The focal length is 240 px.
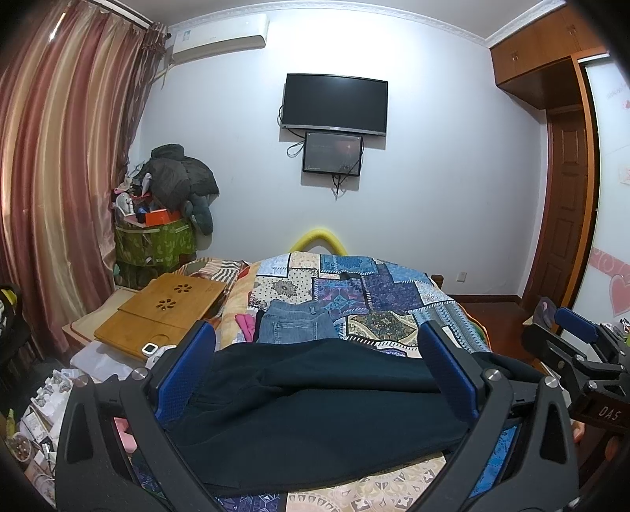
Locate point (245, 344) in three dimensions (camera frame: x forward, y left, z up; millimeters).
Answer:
(502, 158, -204)

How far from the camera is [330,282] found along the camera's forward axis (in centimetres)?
93.8

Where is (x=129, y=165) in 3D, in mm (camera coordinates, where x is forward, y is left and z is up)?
(1462, 1542, 733)

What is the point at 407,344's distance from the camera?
0.60m

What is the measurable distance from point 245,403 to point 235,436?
73mm

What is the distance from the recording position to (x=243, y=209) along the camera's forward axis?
1.74 m

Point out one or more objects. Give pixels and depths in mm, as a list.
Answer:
- quilt (394,299): 840 mm
- wooden lap tray (165,307): 711 mm

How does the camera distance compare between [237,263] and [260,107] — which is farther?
[260,107]

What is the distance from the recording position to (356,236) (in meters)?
1.77

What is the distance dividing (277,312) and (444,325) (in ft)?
1.67

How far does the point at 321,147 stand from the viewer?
1510 millimetres

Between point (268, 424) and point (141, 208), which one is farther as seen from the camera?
point (141, 208)

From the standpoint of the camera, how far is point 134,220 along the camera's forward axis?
1309 mm

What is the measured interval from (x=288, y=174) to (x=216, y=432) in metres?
1.62

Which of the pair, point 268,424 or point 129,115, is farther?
point 129,115

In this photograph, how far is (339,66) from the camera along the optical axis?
1368mm

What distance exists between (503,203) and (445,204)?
2.123 ft

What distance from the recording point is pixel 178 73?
1.38 metres
